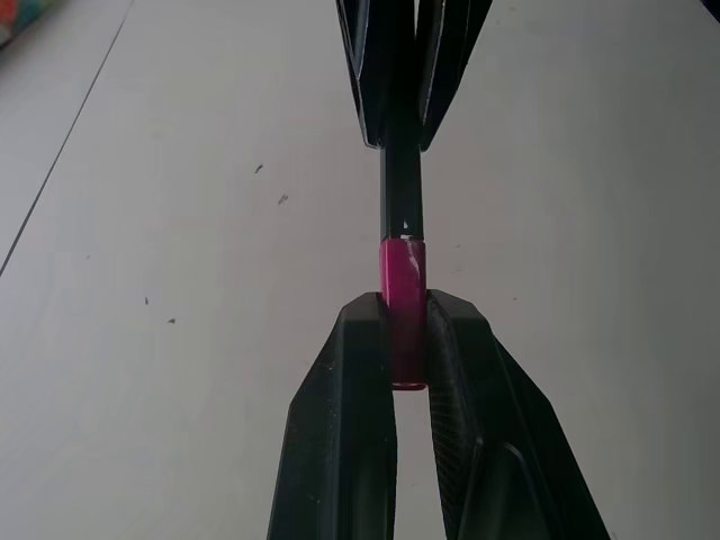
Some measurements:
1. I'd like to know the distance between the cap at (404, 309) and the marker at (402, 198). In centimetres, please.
Roughly 2.5 cm in a straight line.
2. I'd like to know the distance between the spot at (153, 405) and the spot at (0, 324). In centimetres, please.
Roughly 11.3 cm in a straight line.
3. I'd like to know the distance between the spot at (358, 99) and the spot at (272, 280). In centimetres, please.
Roughly 10.6 cm in a straight line.
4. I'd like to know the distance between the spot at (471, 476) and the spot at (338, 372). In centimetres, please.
Roughly 2.4 cm in a straight line.
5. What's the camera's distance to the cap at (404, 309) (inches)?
It's about 3.7 in away.
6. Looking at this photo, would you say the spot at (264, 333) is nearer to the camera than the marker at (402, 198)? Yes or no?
No
